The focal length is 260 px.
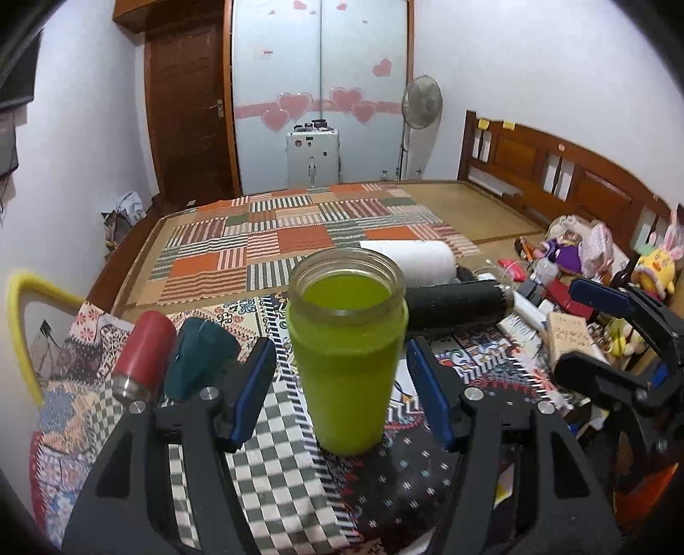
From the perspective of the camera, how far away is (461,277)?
574 mm

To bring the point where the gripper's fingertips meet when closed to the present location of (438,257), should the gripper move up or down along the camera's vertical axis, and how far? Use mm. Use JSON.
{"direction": "up", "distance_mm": 58}

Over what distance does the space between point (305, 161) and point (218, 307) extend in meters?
1.56

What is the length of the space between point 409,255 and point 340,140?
202.1cm

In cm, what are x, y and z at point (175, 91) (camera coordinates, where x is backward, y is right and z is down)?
(-168.2, -162.2, -178.5)

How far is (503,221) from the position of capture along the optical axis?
3.655 ft

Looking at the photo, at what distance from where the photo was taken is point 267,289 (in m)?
0.69

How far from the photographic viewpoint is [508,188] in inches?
50.27

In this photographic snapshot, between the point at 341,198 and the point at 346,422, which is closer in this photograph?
the point at 346,422

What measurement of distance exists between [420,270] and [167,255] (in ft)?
3.02

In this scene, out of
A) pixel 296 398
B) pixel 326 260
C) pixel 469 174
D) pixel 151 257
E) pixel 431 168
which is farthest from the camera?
pixel 431 168

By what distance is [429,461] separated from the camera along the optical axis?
7.29 inches

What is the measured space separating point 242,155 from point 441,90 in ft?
5.43

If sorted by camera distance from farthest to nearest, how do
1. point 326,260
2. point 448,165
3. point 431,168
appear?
point 431,168
point 448,165
point 326,260

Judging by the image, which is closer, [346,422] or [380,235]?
[346,422]

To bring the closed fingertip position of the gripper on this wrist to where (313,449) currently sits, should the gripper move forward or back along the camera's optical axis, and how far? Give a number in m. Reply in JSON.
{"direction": "forward", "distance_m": 0.072}

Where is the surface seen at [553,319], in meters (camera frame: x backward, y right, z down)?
(-0.436, 0.468, 0.099)

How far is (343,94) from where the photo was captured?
70.04 inches

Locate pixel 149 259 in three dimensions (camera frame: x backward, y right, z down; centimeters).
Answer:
(-81.1, -74.1, -6.1)

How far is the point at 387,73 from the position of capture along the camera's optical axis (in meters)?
1.74

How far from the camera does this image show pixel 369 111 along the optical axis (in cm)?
191.6

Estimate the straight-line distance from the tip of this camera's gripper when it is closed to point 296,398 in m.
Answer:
0.16

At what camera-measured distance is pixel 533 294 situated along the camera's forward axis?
0.58 m

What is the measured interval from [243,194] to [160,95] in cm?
149.9

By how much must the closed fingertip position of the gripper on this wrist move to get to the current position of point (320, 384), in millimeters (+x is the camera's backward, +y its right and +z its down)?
(5, -11, 20)

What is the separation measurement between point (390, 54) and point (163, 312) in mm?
2412

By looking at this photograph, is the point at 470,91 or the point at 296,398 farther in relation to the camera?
the point at 470,91
